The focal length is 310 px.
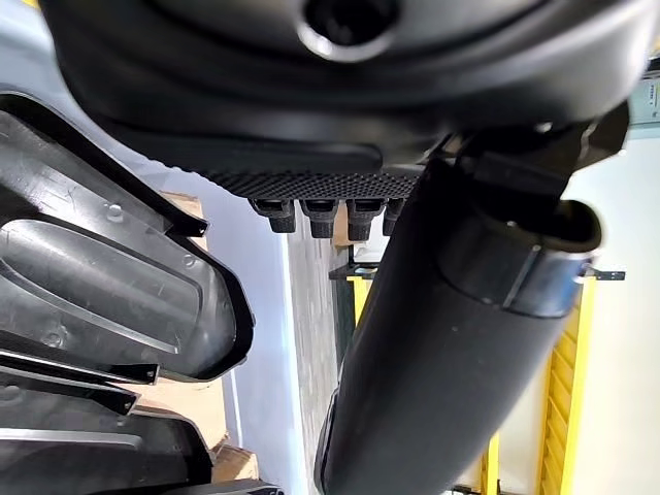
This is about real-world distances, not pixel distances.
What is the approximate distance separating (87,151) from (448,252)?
0.810 feet

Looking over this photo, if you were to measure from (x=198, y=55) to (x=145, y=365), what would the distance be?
0.27m

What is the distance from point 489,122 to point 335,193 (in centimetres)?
5.0

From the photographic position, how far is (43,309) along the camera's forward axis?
19.3 cm

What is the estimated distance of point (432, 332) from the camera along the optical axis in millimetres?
62

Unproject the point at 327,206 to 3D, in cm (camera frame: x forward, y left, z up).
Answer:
(12.8, 0.7, 2.3)

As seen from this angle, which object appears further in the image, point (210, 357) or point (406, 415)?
point (210, 357)

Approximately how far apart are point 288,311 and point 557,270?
1.210ft

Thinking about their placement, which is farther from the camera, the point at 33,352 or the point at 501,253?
the point at 33,352

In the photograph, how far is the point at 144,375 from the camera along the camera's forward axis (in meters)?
0.24

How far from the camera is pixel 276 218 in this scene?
0.14 metres

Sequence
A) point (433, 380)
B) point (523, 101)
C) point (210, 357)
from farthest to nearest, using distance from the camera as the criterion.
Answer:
point (210, 357)
point (433, 380)
point (523, 101)

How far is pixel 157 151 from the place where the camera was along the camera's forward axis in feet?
0.20

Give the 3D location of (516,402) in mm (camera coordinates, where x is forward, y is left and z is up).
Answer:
(69, -38, -31)

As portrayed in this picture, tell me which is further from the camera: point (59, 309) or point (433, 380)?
point (59, 309)

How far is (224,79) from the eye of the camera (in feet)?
0.16

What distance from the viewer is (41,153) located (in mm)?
187

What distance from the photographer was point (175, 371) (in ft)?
0.95

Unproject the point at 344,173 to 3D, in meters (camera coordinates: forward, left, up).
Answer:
(0.072, 0.000, 0.020)

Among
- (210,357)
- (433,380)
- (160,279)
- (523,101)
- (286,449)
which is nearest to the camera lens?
(523,101)

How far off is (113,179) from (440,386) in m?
0.26

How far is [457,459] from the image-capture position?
7.5 cm

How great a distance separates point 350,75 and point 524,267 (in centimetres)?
4.1
